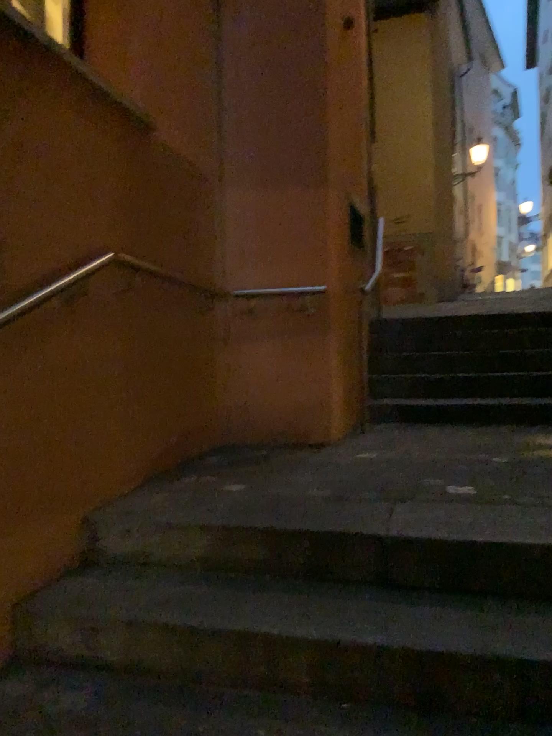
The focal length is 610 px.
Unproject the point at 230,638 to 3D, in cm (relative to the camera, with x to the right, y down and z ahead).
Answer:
(-12, 72, 159)

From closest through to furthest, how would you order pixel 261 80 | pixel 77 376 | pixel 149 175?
pixel 77 376, pixel 149 175, pixel 261 80

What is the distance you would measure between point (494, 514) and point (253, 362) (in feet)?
5.56

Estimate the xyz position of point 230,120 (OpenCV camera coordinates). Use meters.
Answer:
(-0.24, -1.30, 3.33)

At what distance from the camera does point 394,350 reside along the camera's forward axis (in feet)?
15.5

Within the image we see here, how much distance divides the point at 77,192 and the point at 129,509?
109 cm

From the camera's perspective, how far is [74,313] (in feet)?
6.68

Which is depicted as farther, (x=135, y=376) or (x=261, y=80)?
(x=261, y=80)

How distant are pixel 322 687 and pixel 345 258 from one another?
2268 mm

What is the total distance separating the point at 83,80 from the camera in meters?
2.11

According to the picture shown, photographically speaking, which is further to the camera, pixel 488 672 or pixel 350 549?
pixel 350 549

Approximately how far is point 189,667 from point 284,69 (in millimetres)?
2919

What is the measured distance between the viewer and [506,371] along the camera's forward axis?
4262 millimetres

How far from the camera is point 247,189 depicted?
3330 millimetres

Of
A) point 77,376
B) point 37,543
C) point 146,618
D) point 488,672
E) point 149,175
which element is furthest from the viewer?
point 149,175

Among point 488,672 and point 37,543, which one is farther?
point 37,543

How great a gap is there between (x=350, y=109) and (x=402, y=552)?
2491 mm

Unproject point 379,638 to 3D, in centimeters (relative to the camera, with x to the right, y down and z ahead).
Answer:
(25, 67, 148)

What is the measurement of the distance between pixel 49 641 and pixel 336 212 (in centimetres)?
240

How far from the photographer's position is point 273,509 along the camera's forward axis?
6.76 ft

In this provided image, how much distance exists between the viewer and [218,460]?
2850mm

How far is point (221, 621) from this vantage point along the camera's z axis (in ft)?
5.30

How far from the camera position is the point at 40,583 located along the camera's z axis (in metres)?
1.85
